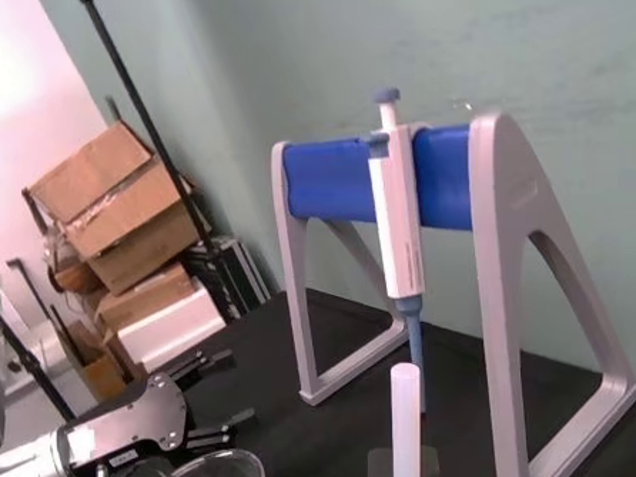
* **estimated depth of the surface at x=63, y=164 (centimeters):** 178.5
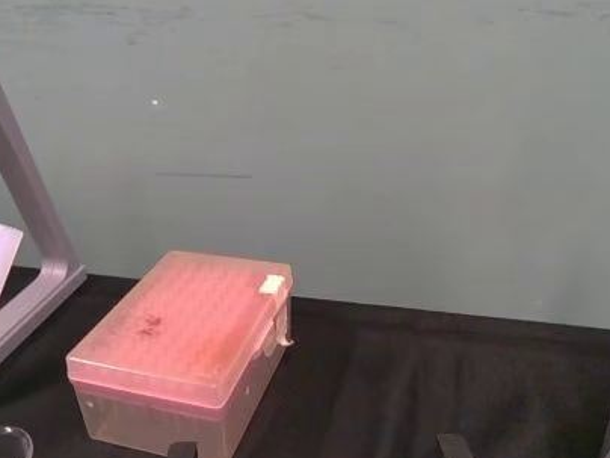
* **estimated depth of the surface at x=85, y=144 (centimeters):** 72.1
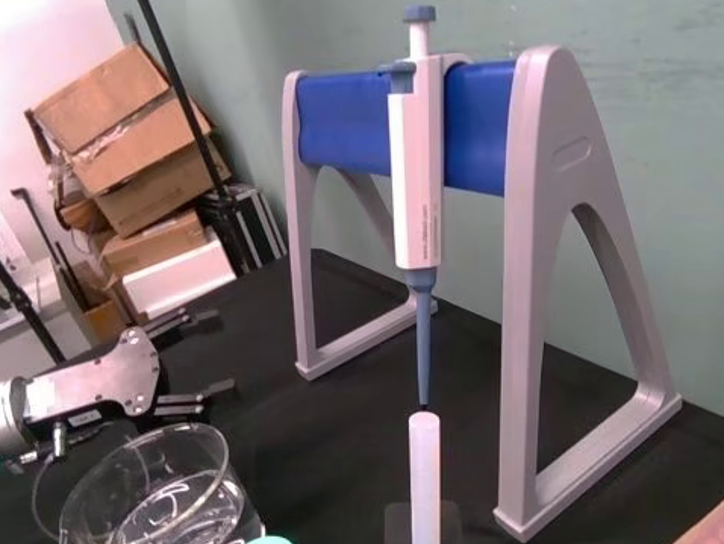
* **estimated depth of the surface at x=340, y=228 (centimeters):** 150.3
